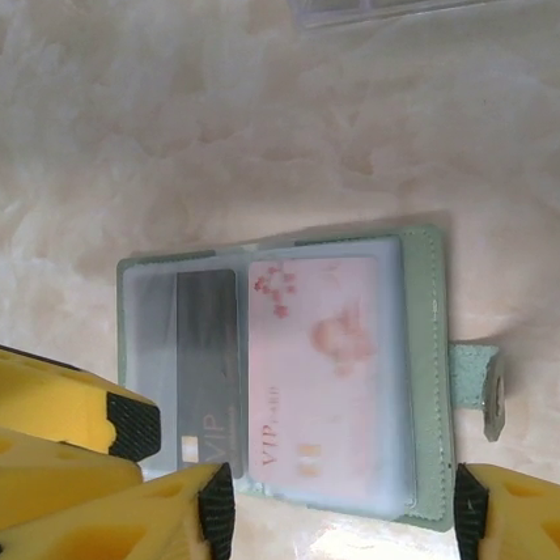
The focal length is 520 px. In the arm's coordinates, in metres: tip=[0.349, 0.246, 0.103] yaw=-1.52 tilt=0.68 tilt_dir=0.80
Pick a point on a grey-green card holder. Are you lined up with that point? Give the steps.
Grey-green card holder: pixel (427, 369)
Spot straight below the gripper: (473, 405)
Error right in the picture ≈ -0.016 m
Error up in the picture ≈ 0.012 m
Picture right, in the arm's axes = (cos(yaw), sin(yaw)) = (cos(-1.52), sin(-1.52)) = (0.051, -0.999)
Picture up, in the arm's axes = (-sin(yaw), cos(yaw)) = (0.999, 0.051)
Move = error right · picture right + error up · picture up = -0.016 · (0.051, -0.999) + 0.012 · (0.999, 0.051) = (0.011, 0.017) m
Goal = tip + move = (0.349, 0.246) + (0.011, 0.017) = (0.360, 0.263) m
Length of the move = √(0.011² + 0.017²) = 0.02025 m
Lined up (within 0.02 m)? 0.02025 ≥ 0.02, so no
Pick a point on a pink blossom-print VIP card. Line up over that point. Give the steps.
Pink blossom-print VIP card: pixel (322, 360)
Spot straight below the gripper: (473, 405)
Error right in the picture ≈ -0.056 m
Error up in the picture ≈ 0.014 m
Picture right, in the arm's axes = (cos(yaw), sin(yaw)) = (cos(-1.52), sin(-1.52)) = (0.051, -0.999)
Picture up, in the arm's axes = (-sin(yaw), cos(yaw)) = (0.999, 0.051)
Move = error right · picture right + error up · picture up = -0.056 · (0.051, -0.999) + 0.014 · (0.999, 0.051) = (0.011, 0.057) m
Goal = tip + move = (0.349, 0.246) + (0.011, 0.057) = (0.360, 0.303) m
Length of the move = √(0.011² + 0.057²) = 0.058 m
Lined up before the move (within 0.02 m)? 0.058 ≥ 0.02, so no
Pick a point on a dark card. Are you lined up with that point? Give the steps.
Dark card: pixel (207, 360)
Spot straight below the gripper: (473, 405)
Error right in the picture ≈ -0.112 m
Error up in the picture ≈ 0.011 m
Picture right, in the arm's axes = (cos(yaw), sin(yaw)) = (cos(-1.52), sin(-1.52)) = (0.051, -0.999)
Picture up, in the arm's axes = (-sin(yaw), cos(yaw)) = (0.999, 0.051)
Move = error right · picture right + error up · picture up = -0.112 · (0.051, -0.999) + 0.011 · (0.999, 0.051) = (0.005, 0.112) m
Goal = tip + move = (0.349, 0.246) + (0.005, 0.112) = (0.354, 0.358) m
Length of the move = √(0.005² + 0.112²) = 0.112 m
Lined up (within 0.02 m)? 0.112 ≥ 0.02, so no
